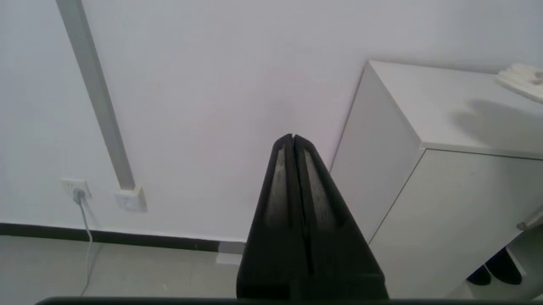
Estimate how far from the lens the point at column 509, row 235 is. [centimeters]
41.6
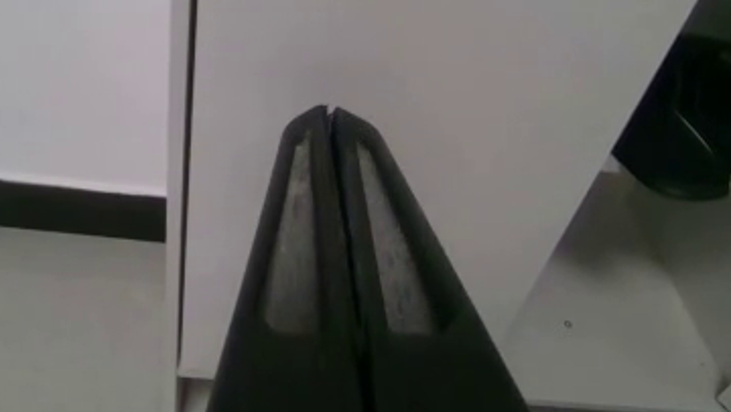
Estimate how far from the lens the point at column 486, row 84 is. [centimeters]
32.0
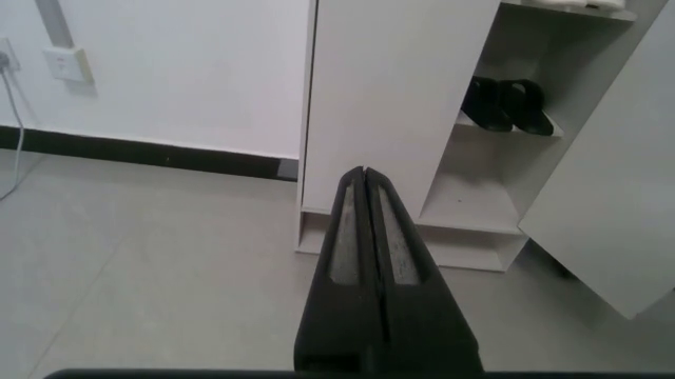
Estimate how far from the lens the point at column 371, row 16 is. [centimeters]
42.3
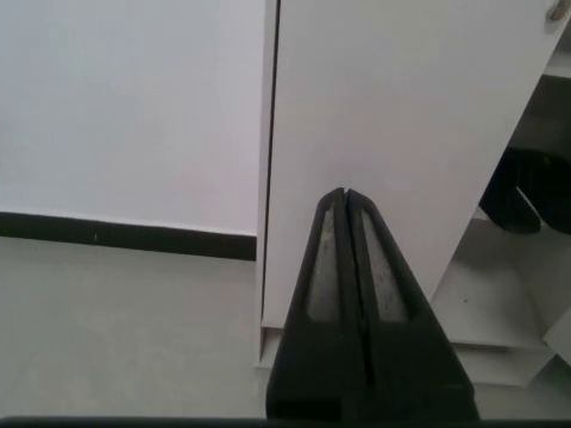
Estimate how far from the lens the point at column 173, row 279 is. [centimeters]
76.3
